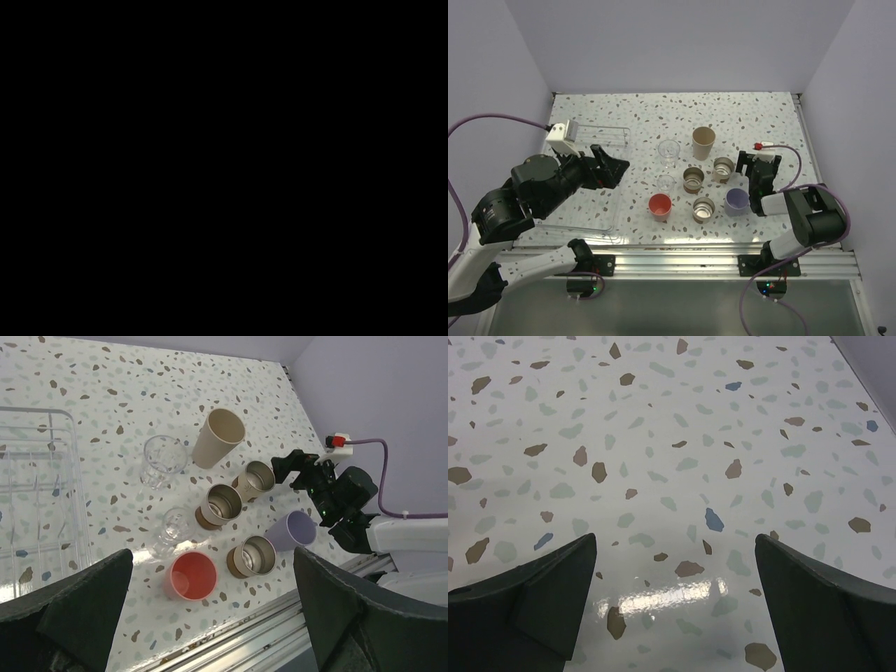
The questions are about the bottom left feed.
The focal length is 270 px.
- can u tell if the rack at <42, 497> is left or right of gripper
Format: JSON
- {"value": "left"}
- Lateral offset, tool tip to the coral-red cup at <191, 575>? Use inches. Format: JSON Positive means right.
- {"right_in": -2.3}
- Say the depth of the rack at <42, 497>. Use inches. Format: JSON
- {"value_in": 18.3}
